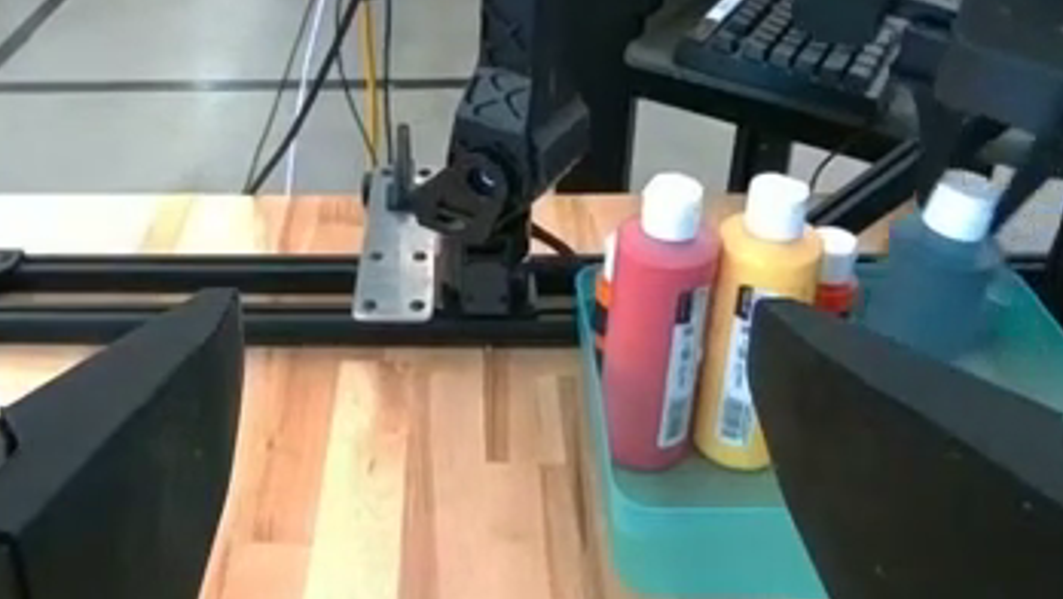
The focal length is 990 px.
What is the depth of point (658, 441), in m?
0.516
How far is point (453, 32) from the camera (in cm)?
310.1
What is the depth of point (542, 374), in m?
0.597
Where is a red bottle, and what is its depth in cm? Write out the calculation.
Location: (658, 337)
Edges: (607, 314), (700, 329)
Size in the image = sqrt((700 - 607)^2 + (329 - 314)^2) = 94 px
True size ≈ 4.5 cm
Distance = focal length * true size / size in the image = 990 * 4.5 / 94 = 47.4 cm
